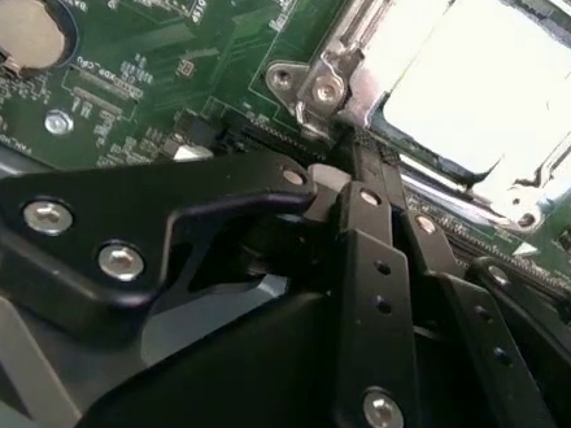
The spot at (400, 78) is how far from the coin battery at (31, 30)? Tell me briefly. ~0.102 m
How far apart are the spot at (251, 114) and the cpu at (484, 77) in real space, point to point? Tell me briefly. 0.069 m
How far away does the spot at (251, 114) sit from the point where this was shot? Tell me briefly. Close to 0.158 m.
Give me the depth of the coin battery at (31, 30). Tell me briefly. About 0.143 m.
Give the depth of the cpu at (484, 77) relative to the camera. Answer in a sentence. I'd say 0.138 m.
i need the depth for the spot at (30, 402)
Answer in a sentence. It's roughly 0.073 m from the lens.
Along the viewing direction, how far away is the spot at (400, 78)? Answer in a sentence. It's about 0.141 m away.
